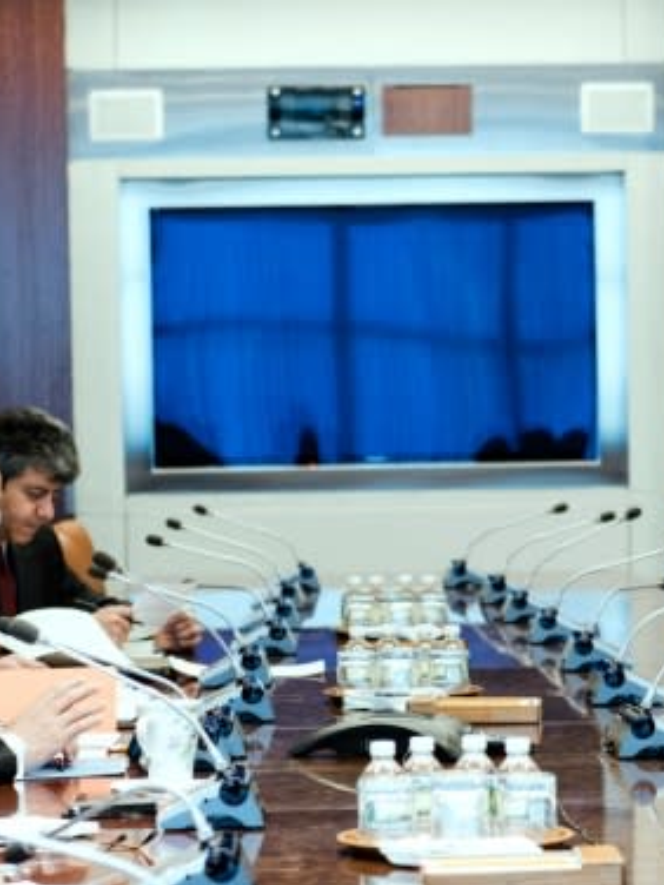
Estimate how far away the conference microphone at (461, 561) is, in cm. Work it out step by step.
Edge pixels: (444, 589), (562, 500)
True size across the view ≈ 44.7 cm
Size in the image = √((562 - 444)² + (589 - 500)²) = 148 px
Focal length ≈ 2760 px
Depth = focal length · true size / size in the image = 2760 · 44.7 / 148 = 833.6 cm
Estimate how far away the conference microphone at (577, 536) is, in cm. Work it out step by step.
Edge pixels: (483, 619), (615, 510)
True size across the view ≈ 44.3 cm
Size in the image = √((615 - 483)² + (619 - 510)²) = 171 px
Depth = focal length · true size / size in the image = 2760 · 44.3 / 171 = 715.0 cm
